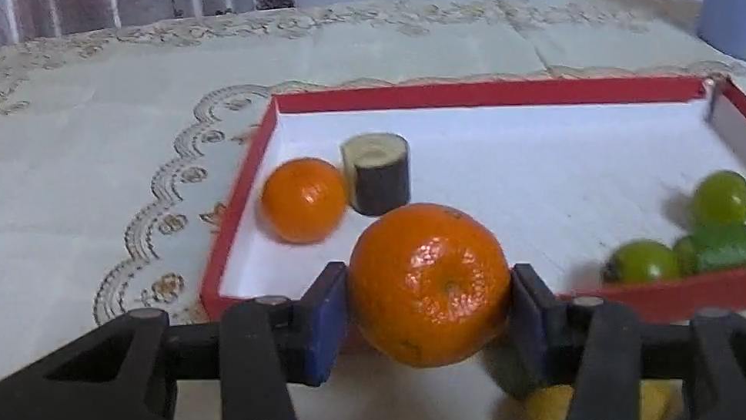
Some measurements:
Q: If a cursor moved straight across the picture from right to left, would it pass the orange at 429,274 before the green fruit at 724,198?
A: no
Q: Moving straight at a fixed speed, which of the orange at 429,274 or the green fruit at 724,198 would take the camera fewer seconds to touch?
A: the orange
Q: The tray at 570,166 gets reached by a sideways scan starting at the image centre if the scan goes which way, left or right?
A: right
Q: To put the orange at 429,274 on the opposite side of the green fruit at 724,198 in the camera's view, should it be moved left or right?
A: right
